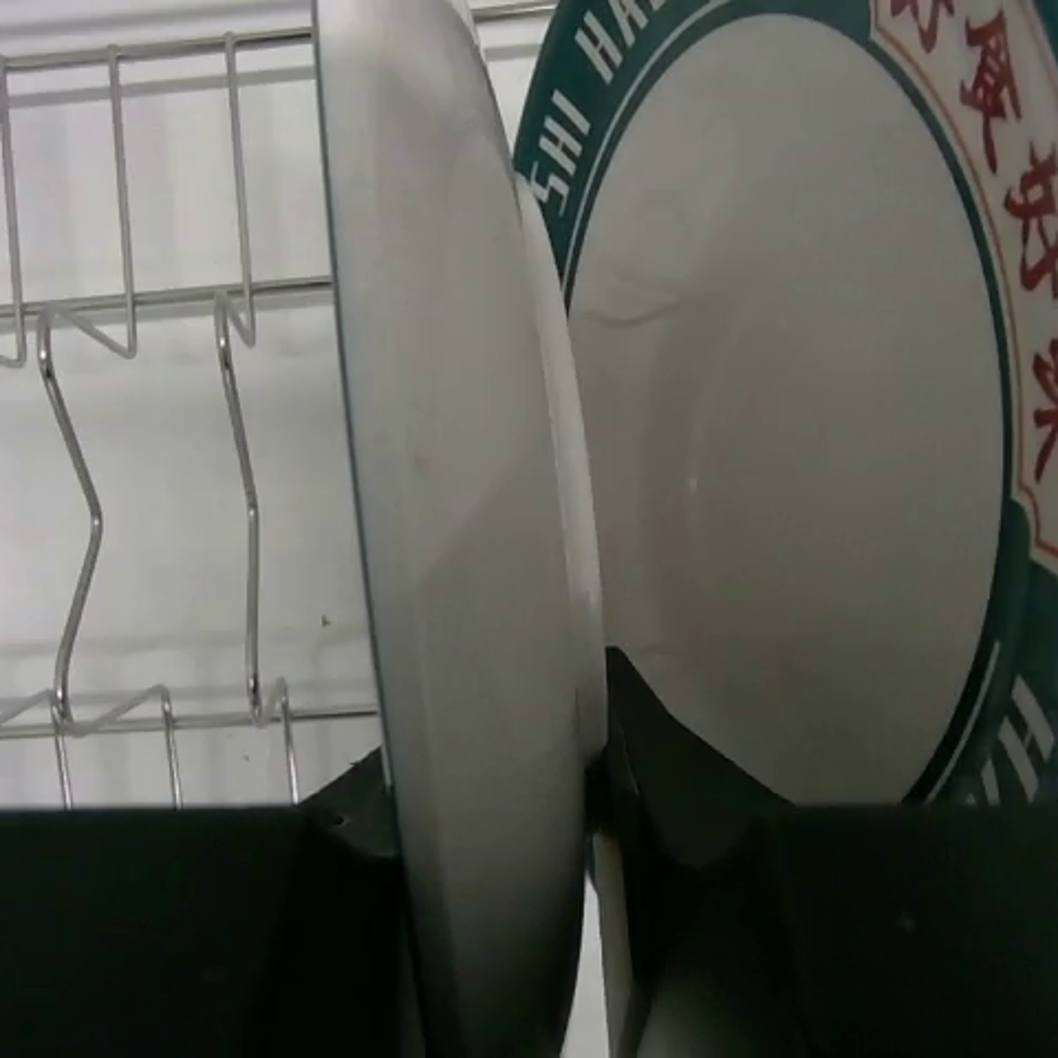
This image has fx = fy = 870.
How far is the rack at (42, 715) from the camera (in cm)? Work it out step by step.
True size ≈ 19.4 cm
Opposite edges: (69, 50), (108, 735)
Size in pixels = √((108 − 69)² + (735 − 50)²) = 686 px
Depth = focal length × true size / size in pixels = 870 × 19.4 / 686 = 24.6 cm
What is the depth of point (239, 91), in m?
0.239
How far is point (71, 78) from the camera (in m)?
0.240
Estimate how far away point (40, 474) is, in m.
0.246
